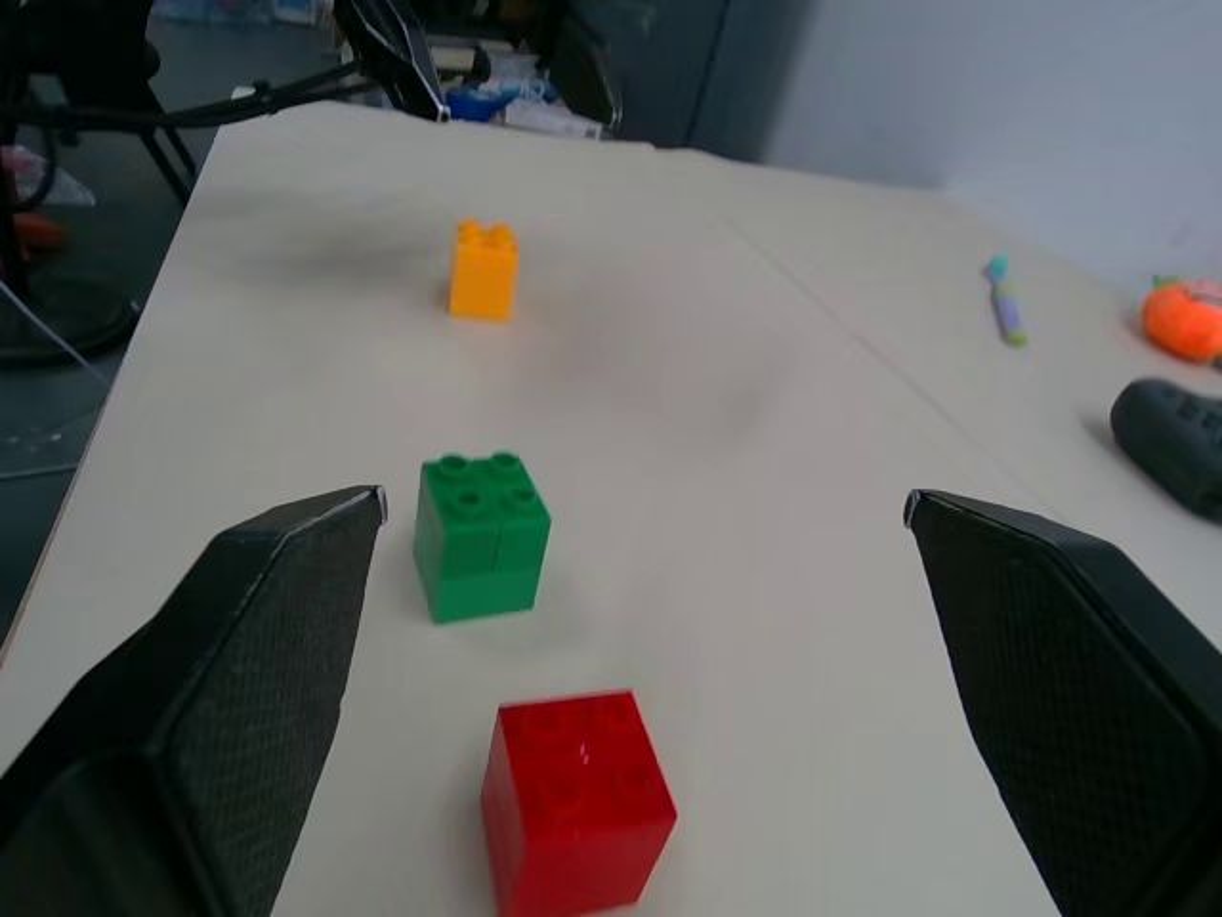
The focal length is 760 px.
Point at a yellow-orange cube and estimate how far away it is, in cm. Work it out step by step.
Pixel: (482, 272)
Opposite edges: (480, 319), (488, 225)
Size in the image = sqrt((488 - 480)^2 + (319 - 225)^2) = 94 px
Physical size: about 4.6 cm
Depth = focal length * physical size / size in the image = 760 * 4.6 / 94 = 37.2 cm
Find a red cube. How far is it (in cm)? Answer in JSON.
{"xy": [577, 803], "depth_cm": 14.9}
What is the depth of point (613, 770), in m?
0.156
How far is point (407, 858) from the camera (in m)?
0.168
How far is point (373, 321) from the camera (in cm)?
36.1
